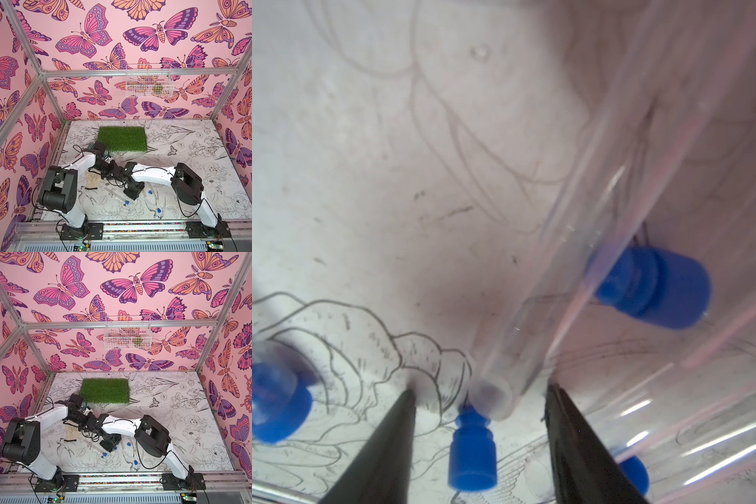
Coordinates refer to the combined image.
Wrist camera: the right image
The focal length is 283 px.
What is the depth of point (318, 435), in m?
0.110
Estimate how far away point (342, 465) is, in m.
0.125
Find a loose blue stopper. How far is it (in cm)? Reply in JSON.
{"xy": [471, 455], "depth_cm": 8.7}
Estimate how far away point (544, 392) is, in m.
0.097
